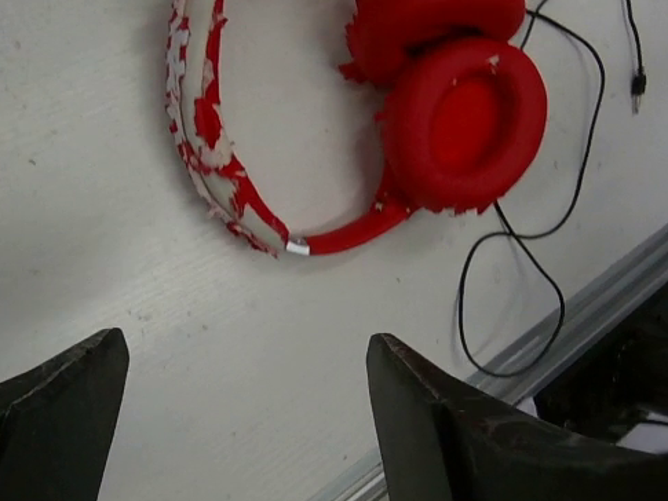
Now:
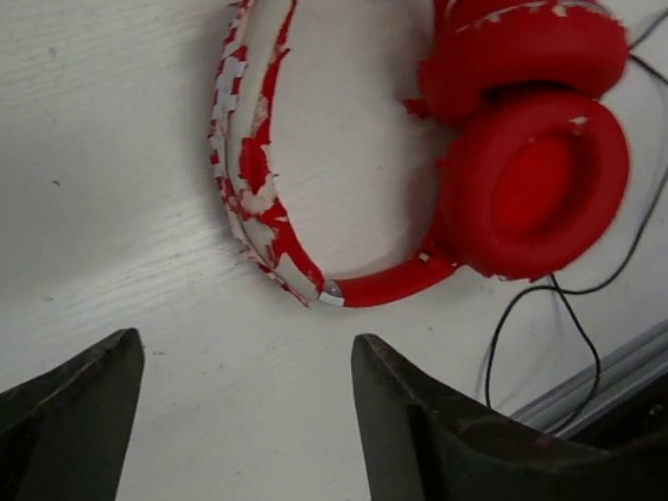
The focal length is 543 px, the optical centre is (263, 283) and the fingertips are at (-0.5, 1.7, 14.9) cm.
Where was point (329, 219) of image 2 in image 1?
[288, 181]
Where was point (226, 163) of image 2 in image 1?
[183, 127]
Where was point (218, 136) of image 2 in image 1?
[174, 105]
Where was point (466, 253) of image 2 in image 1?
[416, 196]
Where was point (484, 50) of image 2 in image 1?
[395, 3]
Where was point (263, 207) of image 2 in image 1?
[222, 162]
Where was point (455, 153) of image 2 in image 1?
[390, 105]
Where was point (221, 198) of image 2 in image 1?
[184, 164]
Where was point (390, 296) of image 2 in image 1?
[352, 242]
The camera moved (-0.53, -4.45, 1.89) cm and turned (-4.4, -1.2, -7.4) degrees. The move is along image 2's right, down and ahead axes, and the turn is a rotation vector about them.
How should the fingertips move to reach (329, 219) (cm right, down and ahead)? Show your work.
In image 1: (288, 181)
Lens distortion: small
With the camera's turn undone = (288, 181) rotated by (4.4, 1.2, 7.4) degrees = (316, 142)
Parallax in y = 142 - 219 = -77 px
Pixels from centre = 142 - 283 = -141 px
Depth = (focal length × move down - pixels from centre × move ahead) / parallax = (543 × (-4.45) - (-141) × 1.89) / (-77) = (-2416.35 - (-266.49)) / (-77) = -2149.86 / (-77) = 27.9 cm
Right of the camera = (x - centre x) × depth / focal length = (329 - 263) × 27.9 / 543 = 3.4 cm
Down from the camera = (y - centre y) × depth / focal length = (219 - 283) × 27.9 / 543 = -3.3 cm
Offset = (right, down, depth) - fingertips = (3.4, -3.3, 27.9) - (-0.5, 1.7, 14.9) = (3.9, -5.0, 13.0) cm
Between the fingers? no
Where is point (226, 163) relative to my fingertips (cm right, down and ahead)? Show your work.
In image 1: (183, 127)
Lens distortion: small
With the camera's turn undone = (183, 127) rotated by (4.4, 1.2, 7.4) degrees = (217, 73)
Parallax in y = 73 - 163 = -90 px
Pixels from centre = 73 - 283 = -210 px
Depth = (focal length × move down - pixels from centre × move ahead) / parallax = (543 × (-4.45) - (-210) × 1.89) / (-90) = (-2416.35 - (-396.9)) / (-90) = -2019.45 / (-90) = 22.4 cm
Right of the camera = (x - centre x) × depth / focal length = (226 - 263) × 22.4 / 543 = -1.5 cm
Down from the camera = (y - centre y) × depth / focal length = (163 - 283) × 22.4 / 543 = -5.0 cm
Offset = (right, down, depth) - fingertips = (-1.5, -5.0, 22.4) - (-0.5, 1.7, 14.9) = (-1.0, -6.7, 7.5) cm
Between the fingers? no
